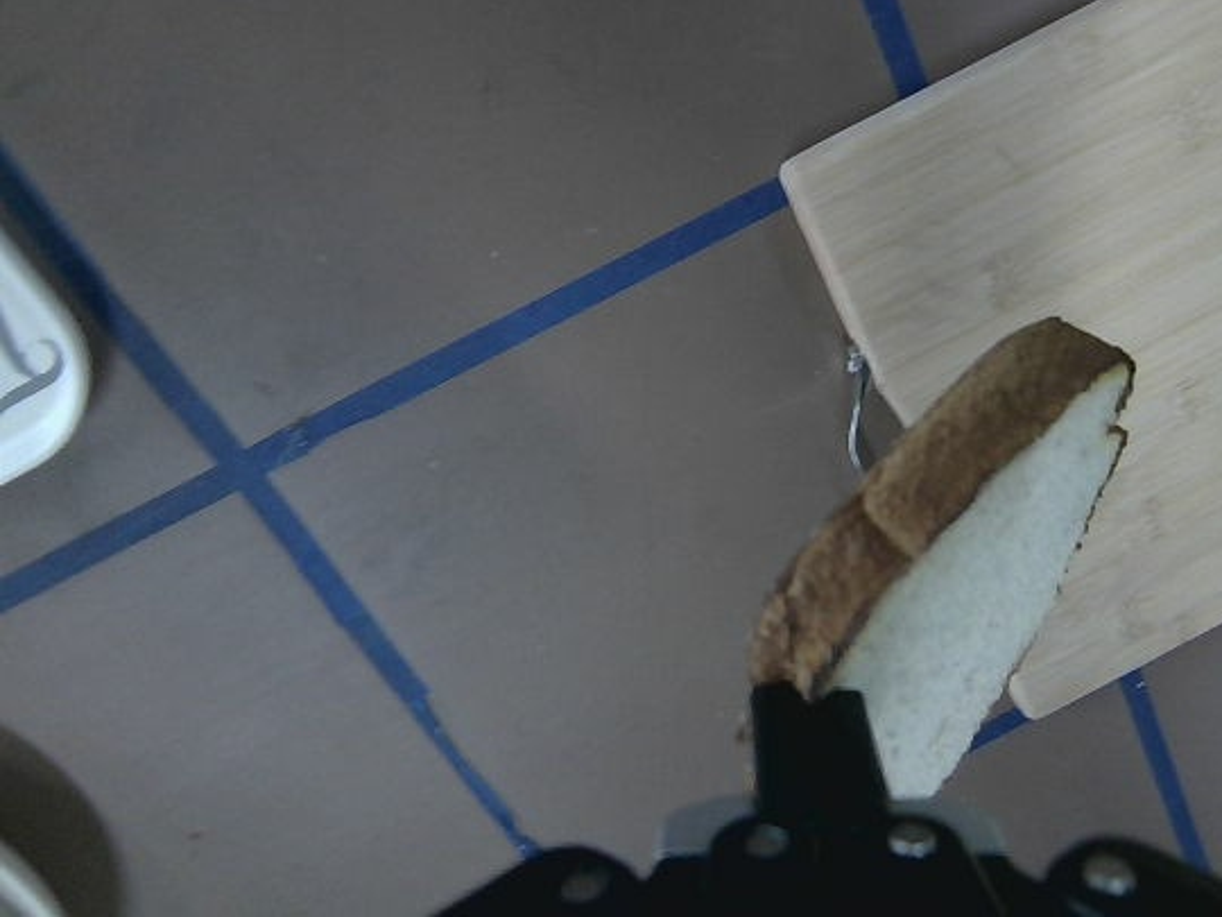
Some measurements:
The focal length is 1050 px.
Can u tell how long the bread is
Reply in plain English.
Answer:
It's about 7.0 centimetres long.
